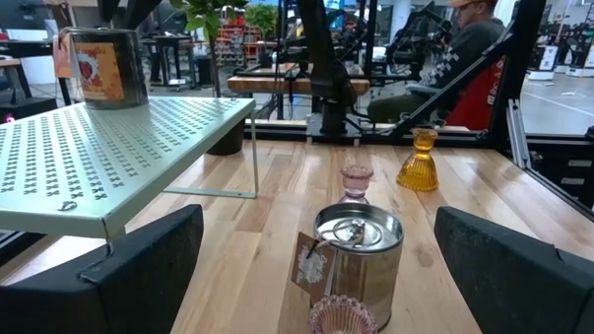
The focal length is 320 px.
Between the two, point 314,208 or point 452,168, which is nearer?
point 314,208

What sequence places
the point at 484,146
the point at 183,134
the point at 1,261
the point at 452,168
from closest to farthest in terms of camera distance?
the point at 183,134, the point at 1,261, the point at 452,168, the point at 484,146

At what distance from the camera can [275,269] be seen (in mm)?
349

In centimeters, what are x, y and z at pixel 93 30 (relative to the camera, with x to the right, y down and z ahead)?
(-23.9, -16.0, 36.9)

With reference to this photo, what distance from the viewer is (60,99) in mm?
3535

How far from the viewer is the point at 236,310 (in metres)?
0.295

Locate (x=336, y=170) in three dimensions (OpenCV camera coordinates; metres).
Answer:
(0.074, 0.008, 0.602)

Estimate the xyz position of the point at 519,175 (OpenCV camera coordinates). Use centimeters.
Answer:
(41.2, 1.7, 58.9)

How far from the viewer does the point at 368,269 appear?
0.240 meters

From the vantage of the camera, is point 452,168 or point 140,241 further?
point 452,168

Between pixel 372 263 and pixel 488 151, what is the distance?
0.607 meters

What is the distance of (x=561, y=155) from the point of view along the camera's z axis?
27.70 inches

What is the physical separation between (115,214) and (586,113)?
4150 millimetres

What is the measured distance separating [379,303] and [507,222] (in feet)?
0.949

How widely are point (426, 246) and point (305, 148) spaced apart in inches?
15.20

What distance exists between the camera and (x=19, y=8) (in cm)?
315.1

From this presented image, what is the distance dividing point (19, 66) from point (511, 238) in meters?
4.464

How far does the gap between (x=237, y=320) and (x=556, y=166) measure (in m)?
0.782

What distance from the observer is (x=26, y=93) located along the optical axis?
129.69 inches

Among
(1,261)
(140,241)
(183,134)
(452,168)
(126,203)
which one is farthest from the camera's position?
(452,168)

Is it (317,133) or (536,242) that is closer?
(536,242)

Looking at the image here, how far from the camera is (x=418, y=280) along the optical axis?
334 millimetres

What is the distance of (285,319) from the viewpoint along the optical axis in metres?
0.287
